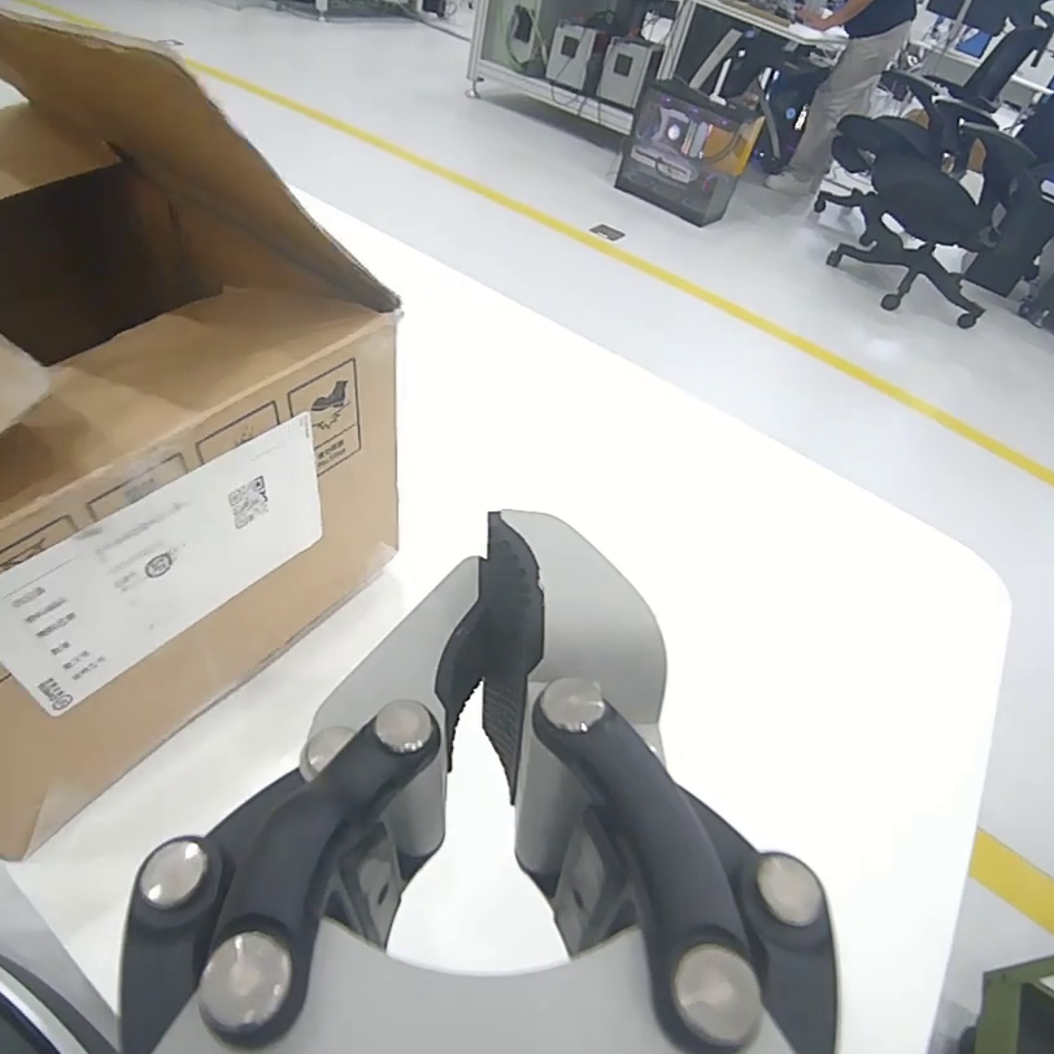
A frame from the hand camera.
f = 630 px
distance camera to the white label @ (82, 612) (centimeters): 21.8
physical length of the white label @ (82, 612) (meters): 0.133
